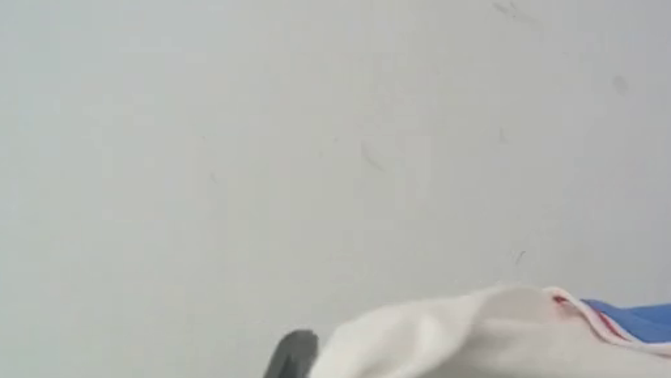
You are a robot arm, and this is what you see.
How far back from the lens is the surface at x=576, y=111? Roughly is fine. I'd estimate 20 inches.
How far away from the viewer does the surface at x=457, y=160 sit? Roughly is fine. It's roughly 20 inches from the lens.
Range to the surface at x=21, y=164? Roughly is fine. The depth is 20 inches.
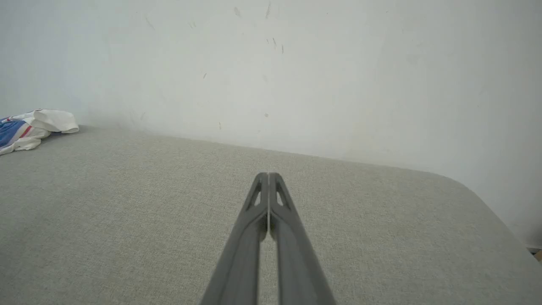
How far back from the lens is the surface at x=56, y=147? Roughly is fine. I'd estimate 16 inches.
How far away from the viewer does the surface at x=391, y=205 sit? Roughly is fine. It's roughly 13 inches from the lens.
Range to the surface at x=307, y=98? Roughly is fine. The depth is 19 inches.
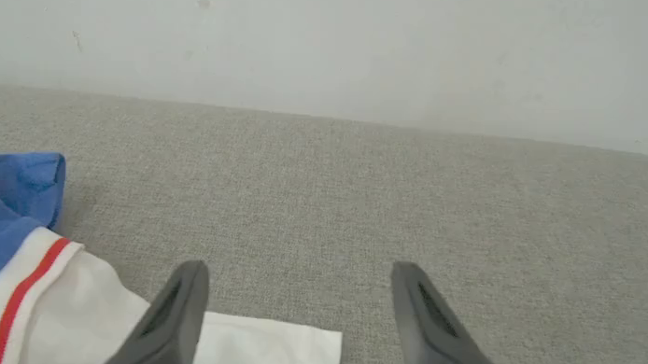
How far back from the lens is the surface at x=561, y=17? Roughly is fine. I'd estimate 16 inches.
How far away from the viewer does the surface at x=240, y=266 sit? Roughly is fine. It's roughly 9 inches from the lens.
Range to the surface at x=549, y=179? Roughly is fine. The depth is 13 inches.
